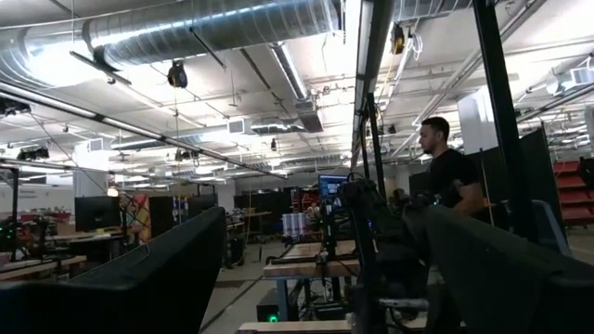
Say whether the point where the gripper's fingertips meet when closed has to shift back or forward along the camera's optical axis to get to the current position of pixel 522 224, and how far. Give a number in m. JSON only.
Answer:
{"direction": "forward", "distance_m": 0.554}

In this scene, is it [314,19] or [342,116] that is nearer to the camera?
[314,19]

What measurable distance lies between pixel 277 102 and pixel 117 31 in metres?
2.76

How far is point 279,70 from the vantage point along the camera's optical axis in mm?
4037

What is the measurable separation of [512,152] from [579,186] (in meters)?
4.54

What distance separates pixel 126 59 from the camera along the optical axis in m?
2.66

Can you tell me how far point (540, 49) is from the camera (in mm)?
3393

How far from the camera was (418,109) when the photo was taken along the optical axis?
505.2cm

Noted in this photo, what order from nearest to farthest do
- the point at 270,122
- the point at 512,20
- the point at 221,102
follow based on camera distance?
the point at 512,20, the point at 221,102, the point at 270,122

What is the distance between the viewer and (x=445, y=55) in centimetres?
375.0

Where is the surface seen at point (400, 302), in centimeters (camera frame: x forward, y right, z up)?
(45.9, 15.6, -20.5)

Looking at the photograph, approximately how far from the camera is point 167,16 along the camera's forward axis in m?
2.27

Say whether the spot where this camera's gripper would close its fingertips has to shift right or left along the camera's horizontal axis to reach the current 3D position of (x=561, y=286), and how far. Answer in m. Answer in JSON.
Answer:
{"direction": "right", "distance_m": 0.040}

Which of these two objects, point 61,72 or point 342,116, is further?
point 342,116

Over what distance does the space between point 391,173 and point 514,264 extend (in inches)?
213.41

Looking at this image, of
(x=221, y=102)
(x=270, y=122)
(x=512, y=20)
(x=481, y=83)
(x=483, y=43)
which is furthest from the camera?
(x=270, y=122)

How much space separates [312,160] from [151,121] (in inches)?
113.76

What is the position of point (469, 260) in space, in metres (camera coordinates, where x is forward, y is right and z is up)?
(0.083, 0.047, -0.025)

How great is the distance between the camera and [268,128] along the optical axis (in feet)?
17.53

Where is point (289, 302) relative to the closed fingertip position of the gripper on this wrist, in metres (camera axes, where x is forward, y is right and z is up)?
(1.772, -0.073, -0.820)

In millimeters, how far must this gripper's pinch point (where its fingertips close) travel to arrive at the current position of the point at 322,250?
1873

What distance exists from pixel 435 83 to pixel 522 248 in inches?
191.37

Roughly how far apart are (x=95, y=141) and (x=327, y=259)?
5394 mm

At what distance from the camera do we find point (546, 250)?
2.75 inches

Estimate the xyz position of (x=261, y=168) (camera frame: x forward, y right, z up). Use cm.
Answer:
(565.4, -71.0, 1.8)

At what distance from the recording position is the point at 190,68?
12.368ft
